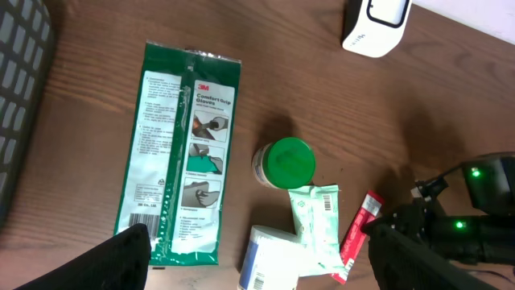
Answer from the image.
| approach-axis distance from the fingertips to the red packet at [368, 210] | 28.0cm |
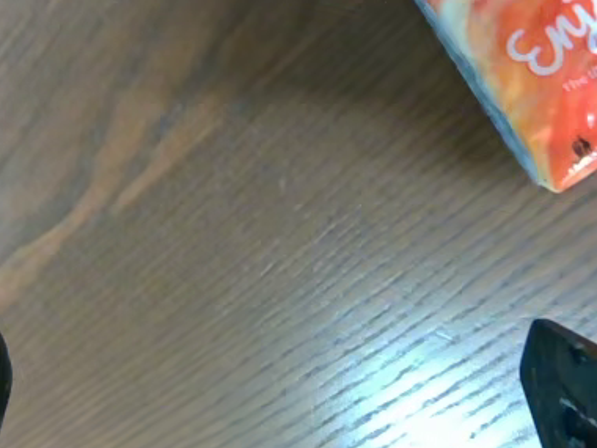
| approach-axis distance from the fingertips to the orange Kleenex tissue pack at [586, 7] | 4.5cm |
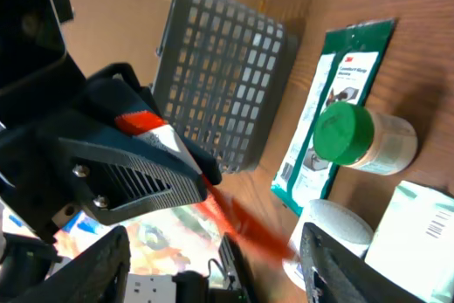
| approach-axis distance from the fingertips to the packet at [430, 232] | 11.8cm |
